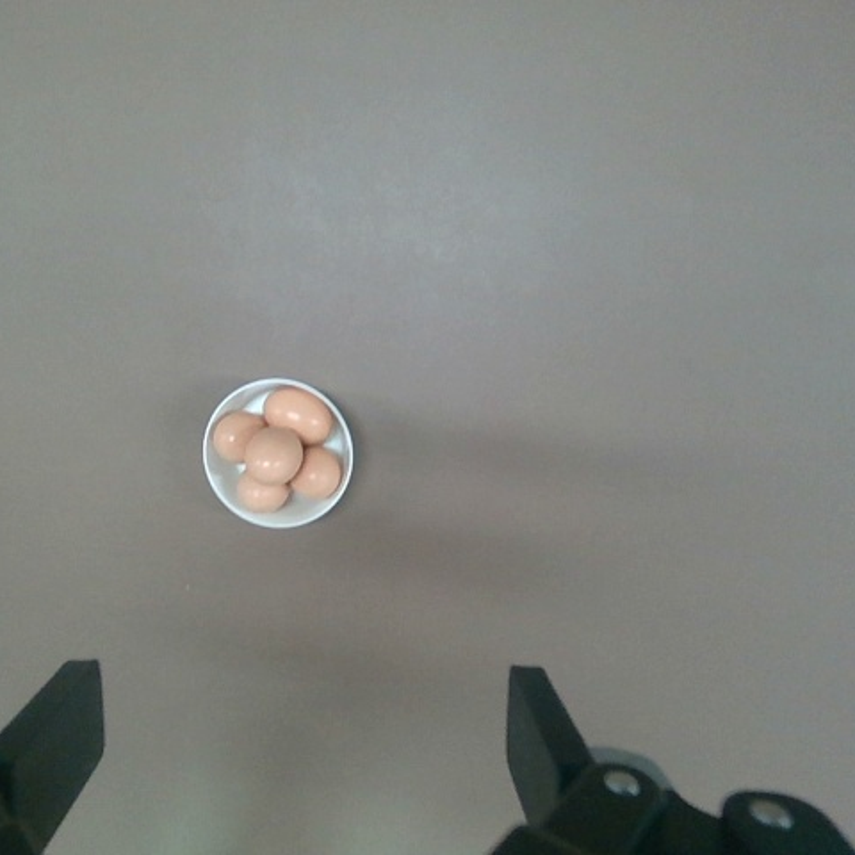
- Determine if the end effector, advanced 28cm along its pointing direction, would still be short of the bowl at (285, 519). (yes/no)
- yes
- is the bowl at (285, 519) more right than the gripper fingers
(yes/no)
- no
